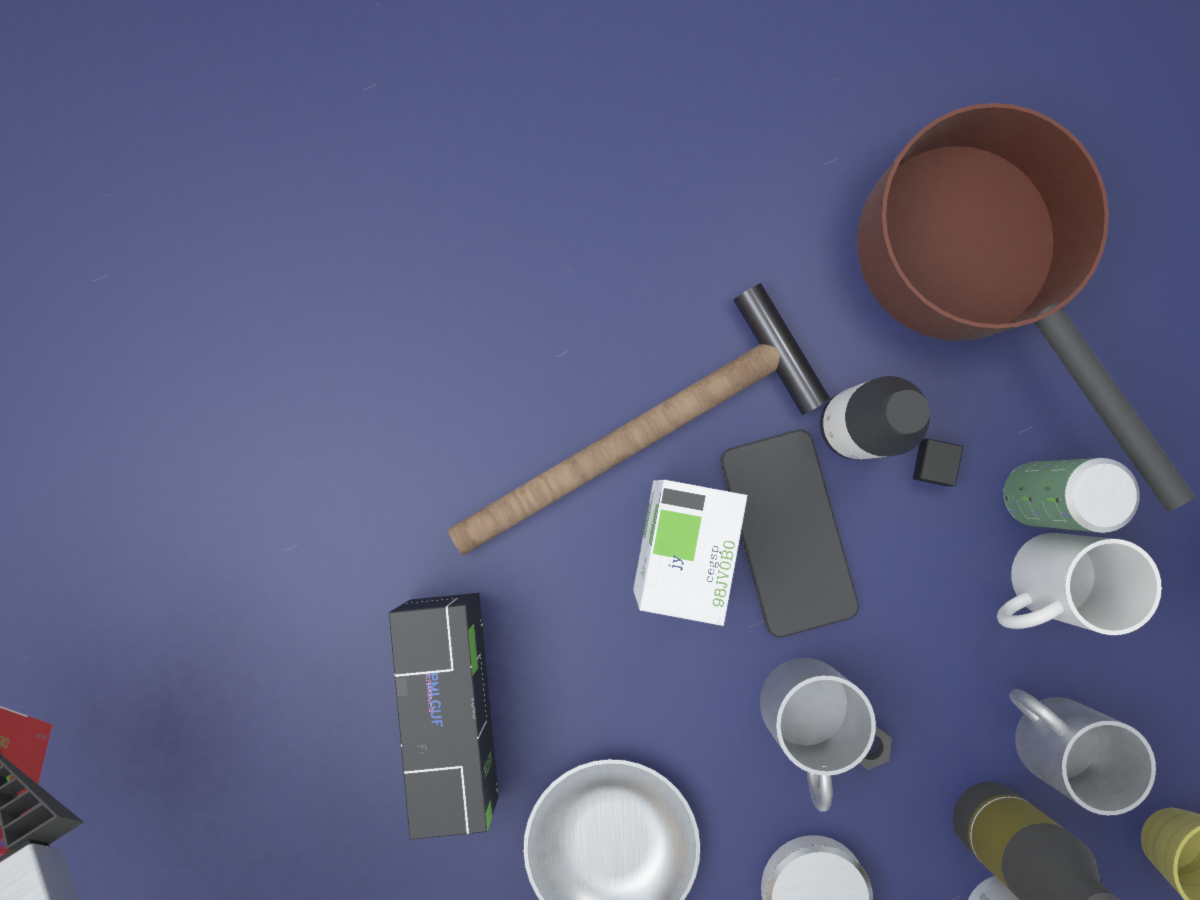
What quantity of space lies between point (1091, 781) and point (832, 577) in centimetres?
25.8

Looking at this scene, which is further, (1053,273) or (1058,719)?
(1053,273)

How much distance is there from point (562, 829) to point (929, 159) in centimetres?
62.9

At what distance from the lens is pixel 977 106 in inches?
33.96

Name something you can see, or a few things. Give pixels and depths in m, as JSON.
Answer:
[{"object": "block", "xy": [938, 462], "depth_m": 0.926}, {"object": "phone", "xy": [790, 534], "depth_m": 0.939}]

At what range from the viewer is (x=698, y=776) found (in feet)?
3.089

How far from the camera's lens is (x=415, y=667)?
0.847 m

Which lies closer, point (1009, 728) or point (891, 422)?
point (891, 422)

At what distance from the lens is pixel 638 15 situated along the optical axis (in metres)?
0.961

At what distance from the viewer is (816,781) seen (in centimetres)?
91.1

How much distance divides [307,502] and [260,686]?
0.156m

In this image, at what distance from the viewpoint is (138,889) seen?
93.9cm

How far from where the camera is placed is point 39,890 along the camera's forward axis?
2.161 ft

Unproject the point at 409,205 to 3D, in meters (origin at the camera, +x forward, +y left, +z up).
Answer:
(0.956, 0.159, 0.204)

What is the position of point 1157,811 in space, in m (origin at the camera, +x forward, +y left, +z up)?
(0.939, -0.456, -0.296)

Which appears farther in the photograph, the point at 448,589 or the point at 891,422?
the point at 448,589

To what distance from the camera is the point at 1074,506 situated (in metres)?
0.815

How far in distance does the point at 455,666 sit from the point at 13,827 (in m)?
0.300
